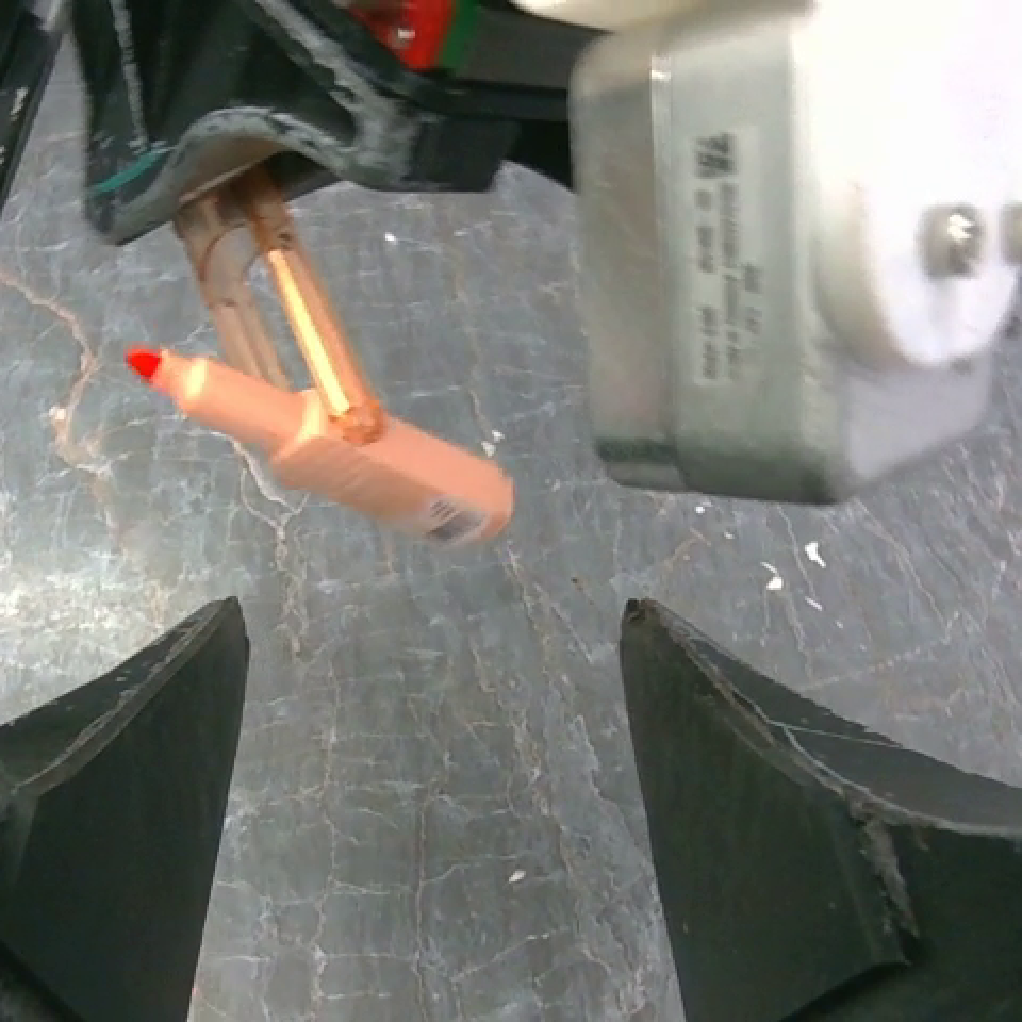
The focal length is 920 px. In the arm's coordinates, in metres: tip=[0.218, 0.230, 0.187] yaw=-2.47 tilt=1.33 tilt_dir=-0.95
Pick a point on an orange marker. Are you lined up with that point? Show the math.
Orange marker: at (418, 484)
Where the gripper would land if lowered vertically: (432, 617)
Gap right in the image: about -0.001 m
Gap up in the image: about 0.030 m
Image right, in the arm's axes = (cos(yaw), sin(yaw)) = (cos(-2.47), sin(-2.47)) = (-0.783, -0.622)
Image up, in the arm's axes = (-sin(yaw), cos(yaw)) = (0.622, -0.783)
Move = gap right * image right + gap up * image up = -0.001 * (-0.783, -0.622) + 0.030 * (0.622, -0.783) = (0.019, -0.023) m
Target = tip + move = (0.218, 0.230) + (0.019, -0.023) = (0.237, 0.207) m
Length of the move = sqrt(0.019^2 + (-0.023)^2) = 0.030 m
Lined up (within 0.02 m)? 0.030 >= 0.02, so no
